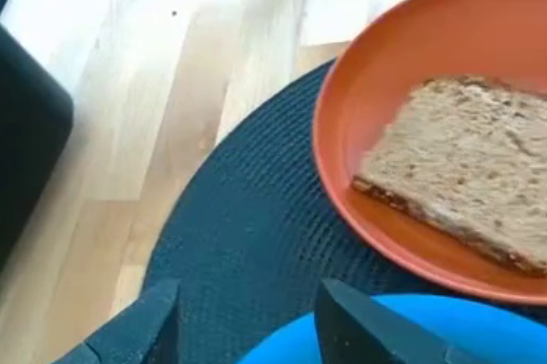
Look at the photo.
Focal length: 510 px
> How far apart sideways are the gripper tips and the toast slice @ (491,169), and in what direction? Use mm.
It's 132 millimetres to the right.
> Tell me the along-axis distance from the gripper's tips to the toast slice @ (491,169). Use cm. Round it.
14 centimetres more.
